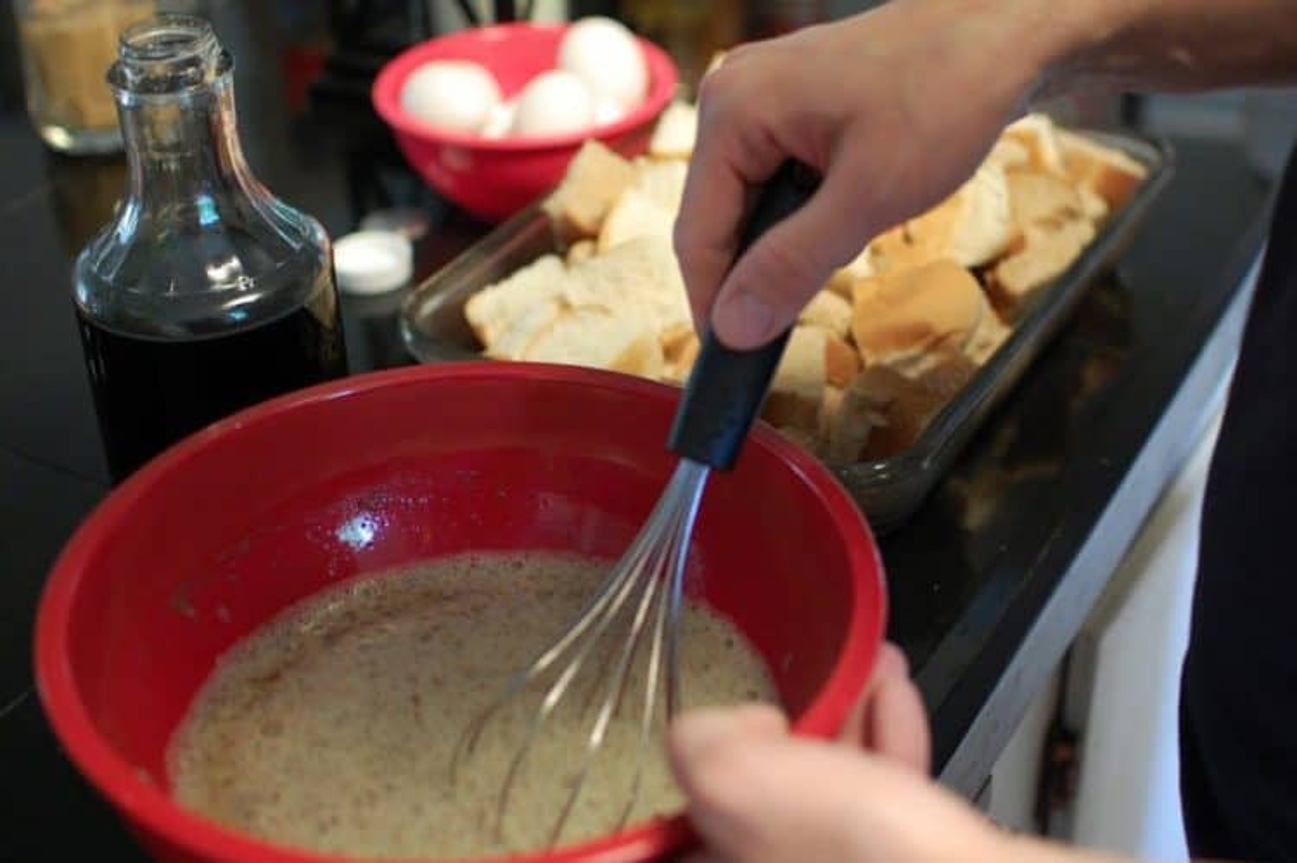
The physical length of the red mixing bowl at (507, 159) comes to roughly 0.14 m.
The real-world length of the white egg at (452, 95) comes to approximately 0.05 m.
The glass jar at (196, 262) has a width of 0.10 m.
